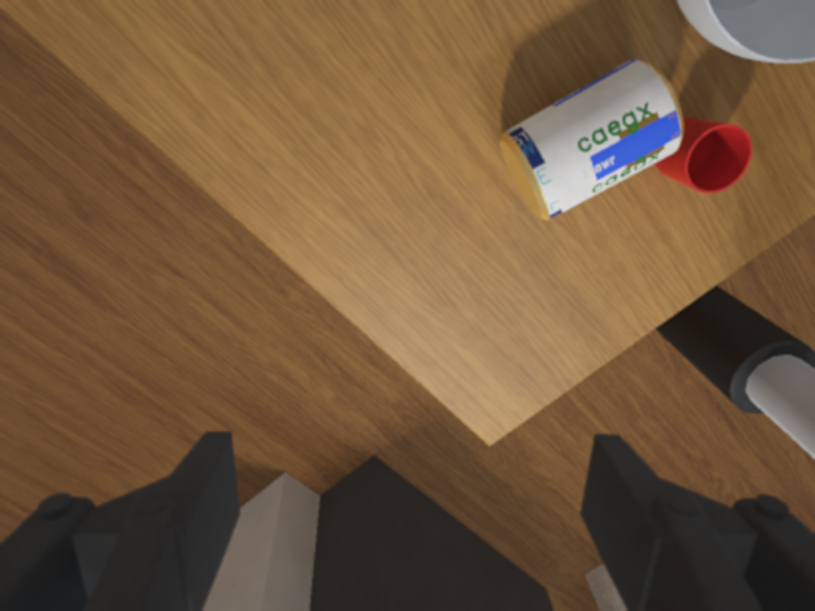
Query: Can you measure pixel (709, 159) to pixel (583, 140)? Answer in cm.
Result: 15 centimetres
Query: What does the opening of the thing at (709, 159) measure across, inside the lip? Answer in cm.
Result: 5 centimetres
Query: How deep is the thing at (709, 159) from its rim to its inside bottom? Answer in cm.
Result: 5 centimetres
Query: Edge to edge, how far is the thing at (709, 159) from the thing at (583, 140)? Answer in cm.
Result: 1 centimetre
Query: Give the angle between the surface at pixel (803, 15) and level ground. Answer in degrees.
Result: 60 degrees
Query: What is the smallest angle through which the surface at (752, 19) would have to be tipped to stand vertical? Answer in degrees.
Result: 40 degrees
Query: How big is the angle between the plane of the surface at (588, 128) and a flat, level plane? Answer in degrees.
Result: 33 degrees
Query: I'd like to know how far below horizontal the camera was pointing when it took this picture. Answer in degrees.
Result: 63 degrees
